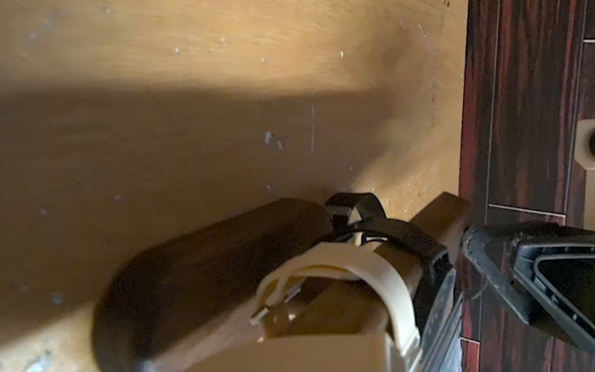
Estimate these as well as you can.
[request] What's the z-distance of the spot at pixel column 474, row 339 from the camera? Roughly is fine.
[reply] About 69 cm from the camera.
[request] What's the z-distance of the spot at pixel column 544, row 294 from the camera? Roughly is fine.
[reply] About 23 cm from the camera.
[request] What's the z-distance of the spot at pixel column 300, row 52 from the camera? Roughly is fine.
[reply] About 24 cm from the camera.
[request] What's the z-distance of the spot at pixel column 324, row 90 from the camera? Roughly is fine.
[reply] About 27 cm from the camera.
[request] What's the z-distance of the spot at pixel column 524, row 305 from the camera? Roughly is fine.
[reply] About 24 cm from the camera.
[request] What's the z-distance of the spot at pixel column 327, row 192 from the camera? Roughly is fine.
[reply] About 28 cm from the camera.
